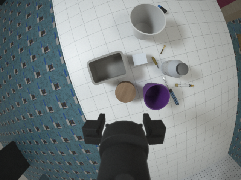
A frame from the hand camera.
Prompt: how much further forward from fingertips to the bin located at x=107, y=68
(Unit: inches) Number only.
Response: 7.9

Prompt: In this image, how far are the gripper's fingertips from the screwdriver (inches)? Number only.
Response: 9.7

Prompt: If the end effector should aim straight at the bottle, what in-plane move is needed (inches)?
Response: right 4.9, up 3.0

Prompt: How much up-down offset separates the bin from the TCP's approach line in the tool frame (inches)?
Response: up 2.8

Prompt: The bin, left or right of the fingertips, and how much (inches)?
Response: left 2.1

Prompt: How far is it, along the gripper's heading, from the fingertips to the plug located at x=154, y=61 (inches)? Number only.
Response: 7.5

Prompt: What's the forward offset of the bottle from the fingertips along the tool axis (inches)? Number only.
Response: 4.1

